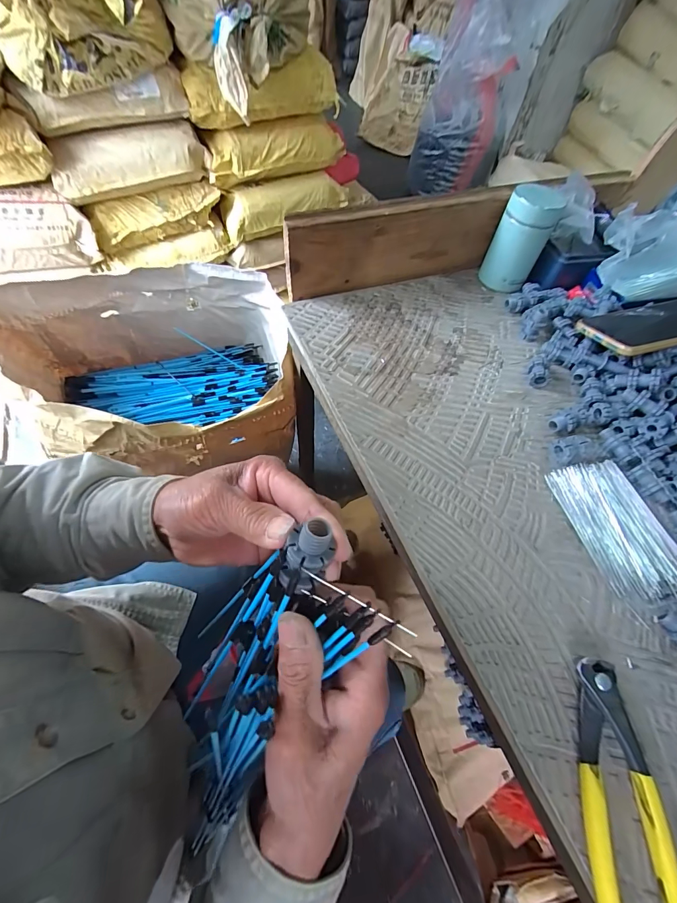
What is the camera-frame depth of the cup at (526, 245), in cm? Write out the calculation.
Opposite edges: (545, 185), (499, 292)
Actual span parallel to the image plane ≈ 15.8 cm
Apparent span = √((545 − 499)² + (292 − 185)²) = 116 px
Focal length ≈ 370 px
Depth = focal length × actual span / apparent span = 370 × 15.8 / 116 = 50.4 cm
